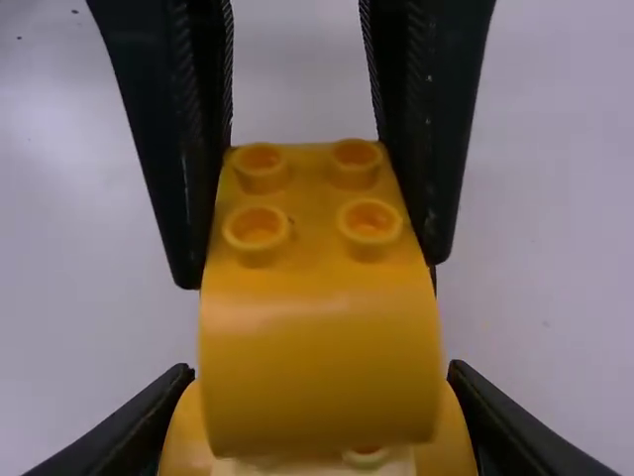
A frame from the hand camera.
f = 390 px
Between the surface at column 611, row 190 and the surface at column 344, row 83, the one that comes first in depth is the surface at column 611, row 190.
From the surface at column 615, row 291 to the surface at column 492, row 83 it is 12.8 centimeters.
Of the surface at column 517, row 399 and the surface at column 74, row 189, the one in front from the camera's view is the surface at column 517, row 399.
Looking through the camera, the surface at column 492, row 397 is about 7.2 centimeters away.
